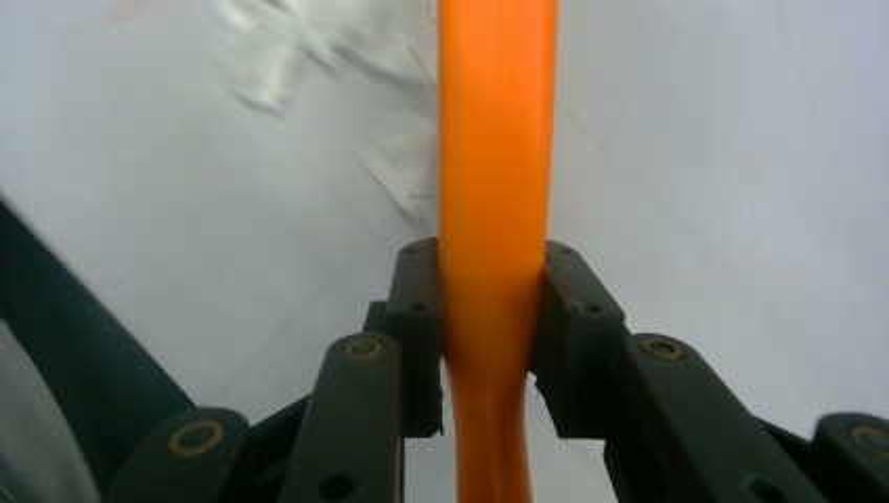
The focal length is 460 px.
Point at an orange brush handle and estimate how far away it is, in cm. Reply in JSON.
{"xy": [495, 32], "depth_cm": 7.9}
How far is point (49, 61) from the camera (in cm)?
19.7
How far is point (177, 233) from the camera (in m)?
0.195
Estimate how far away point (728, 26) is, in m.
0.182
